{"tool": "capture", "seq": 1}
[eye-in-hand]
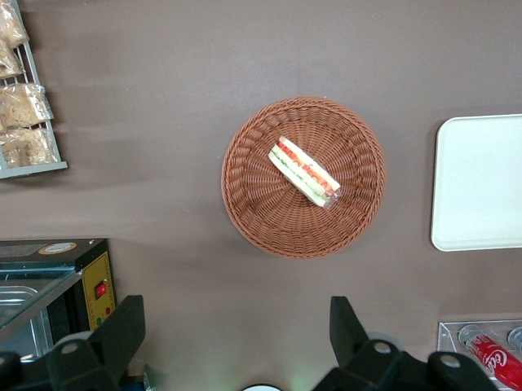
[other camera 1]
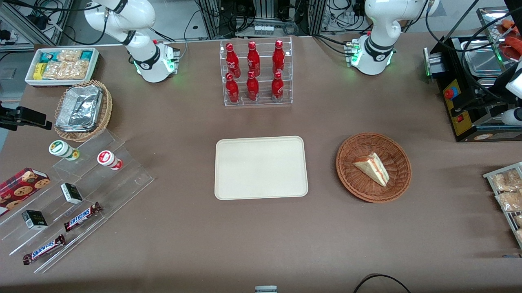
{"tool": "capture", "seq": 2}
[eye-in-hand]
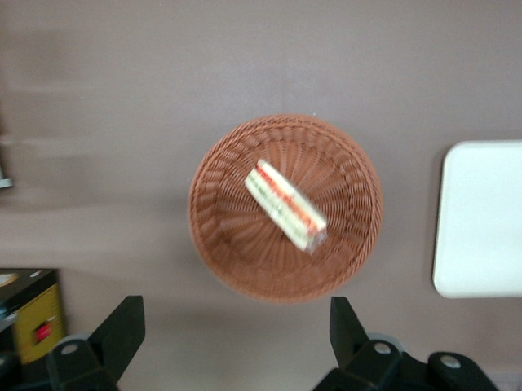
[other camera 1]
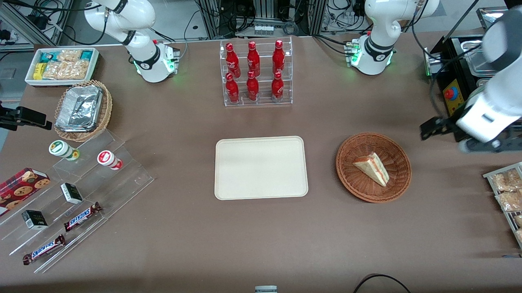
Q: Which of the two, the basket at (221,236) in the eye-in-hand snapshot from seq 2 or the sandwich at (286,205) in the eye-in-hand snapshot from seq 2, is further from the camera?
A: The basket is more distant.
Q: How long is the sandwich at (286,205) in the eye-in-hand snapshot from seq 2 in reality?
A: Approximately 149 millimetres.
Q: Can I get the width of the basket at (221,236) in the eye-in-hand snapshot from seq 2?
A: The basket at (221,236) in the eye-in-hand snapshot from seq 2: about 289 millimetres.
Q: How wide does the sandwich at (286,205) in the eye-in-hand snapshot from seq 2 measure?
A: Roughly 53 millimetres.
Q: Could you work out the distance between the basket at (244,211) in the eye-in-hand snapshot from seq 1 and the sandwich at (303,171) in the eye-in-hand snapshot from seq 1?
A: Best guess: 145 millimetres.
